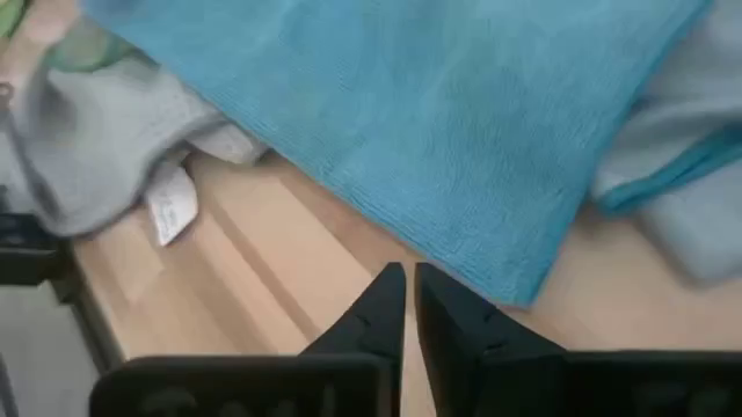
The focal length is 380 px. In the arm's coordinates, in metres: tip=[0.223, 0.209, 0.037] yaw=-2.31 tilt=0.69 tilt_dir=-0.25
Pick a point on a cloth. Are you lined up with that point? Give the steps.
Cloth: at (101, 121)
Spot straight below the gripper: (445, 282)
Offset right in the picture ≈ -0.234 m
Offset up in the picture ≈ 0.113 m
Picture right, in the arm's axes = (cos(yaw), sin(yaw)) = (cos(-2.31), sin(-2.31)) = (-0.674, -0.739)
Picture up, in the arm's axes = (-sin(yaw), cos(yaw)) = (0.739, -0.674)
Move = offset right · picture right + offset up · picture up = -0.234 · (-0.674, -0.739) + 0.113 · (0.739, -0.674) = (0.241, 0.097) m
Goal = tip + move = (0.223, 0.209) + (0.241, 0.097) = (0.464, 0.306) m
Distance to move = √(0.241² + 0.097²) = 0.260 m
Lined up (within 0.02 m)? 0.260 ≥ 0.02, so no
